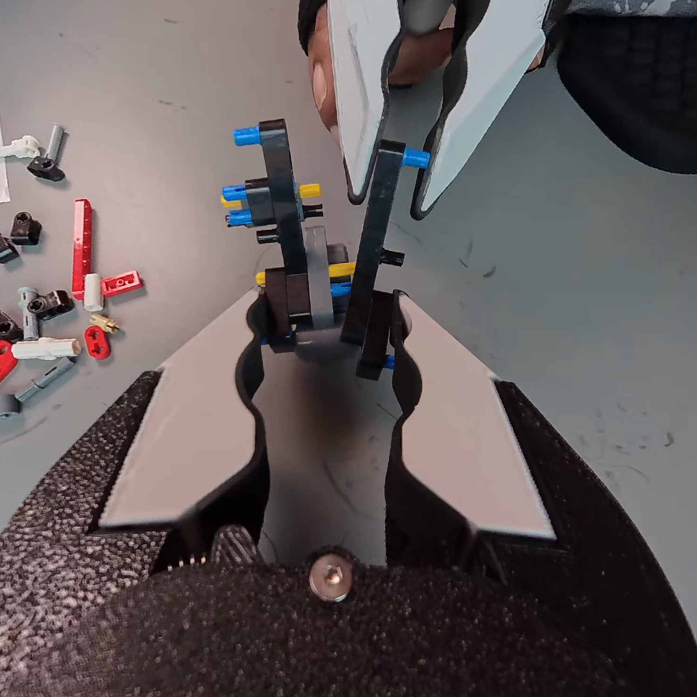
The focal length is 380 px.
How far is the blue pin seen at (416, 157) from where the picture was taken? A rough figure will do. Write numbers in words.
Answer: one hundred seventeen millimetres
Find the depth of the spot at pixel (211, 80). A rough figure will do. Write numbers in words.
Answer: two hundred eighteen millimetres
From the camera's viewpoint, is the grey table seen at (608, 322) closer in than the spot at pixel (417, 375)? Return a boolean.
Answer: false
